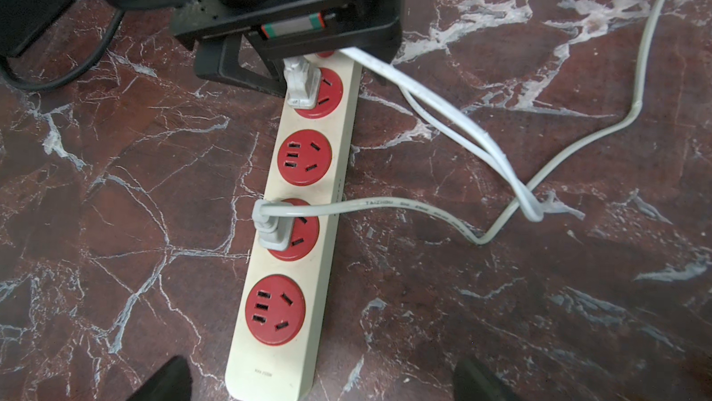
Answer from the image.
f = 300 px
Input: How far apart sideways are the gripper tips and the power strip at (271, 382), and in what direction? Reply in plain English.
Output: Probably 1.1 inches left.
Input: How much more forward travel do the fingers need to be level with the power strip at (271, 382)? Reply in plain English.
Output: 1.8 inches ahead.
